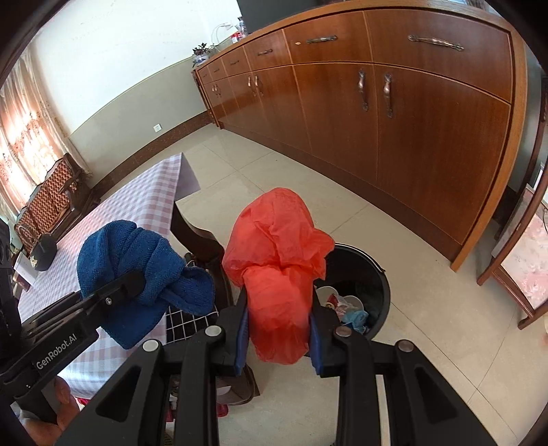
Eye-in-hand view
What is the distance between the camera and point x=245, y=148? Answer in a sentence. The camera sees point x=245, y=148 at a depth of 1459 millimetres.
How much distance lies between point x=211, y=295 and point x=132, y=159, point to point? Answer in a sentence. The direct distance between point x=211, y=295 and point x=132, y=159 works out to 2791 millimetres.
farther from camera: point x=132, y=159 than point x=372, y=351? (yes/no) Yes.
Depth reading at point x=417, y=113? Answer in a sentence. The camera's distance to point x=417, y=113 comes out to 374 millimetres.
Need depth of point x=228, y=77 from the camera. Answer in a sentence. As far as I can tell, point x=228, y=77 is 1103 millimetres from the camera.
